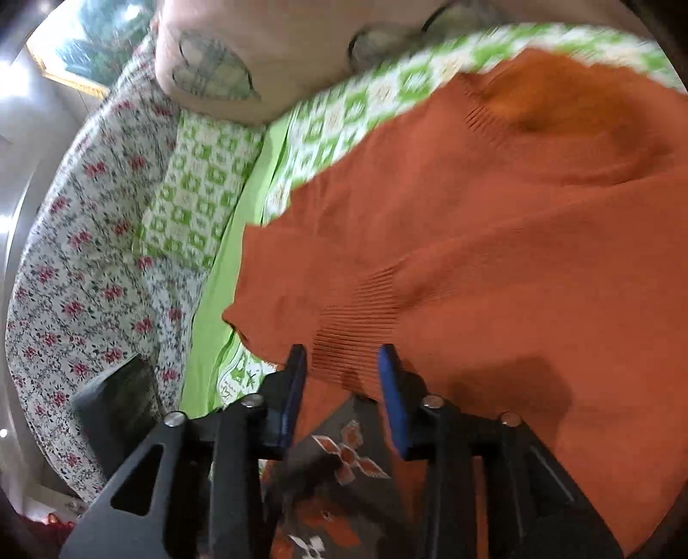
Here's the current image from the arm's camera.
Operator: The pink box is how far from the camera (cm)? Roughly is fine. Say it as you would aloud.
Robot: not in frame
Operator: am i right that the ribbed sleeve cuff is further from camera than the spot at pixel (x=455, y=461)
Write 1 for yes and 0 for no.
Robot: 1
Operator: The spot at pixel (x=425, y=268) closer than 6.5 centimetres to the lens? Write 1 for yes and 0 for no.
Robot: 0
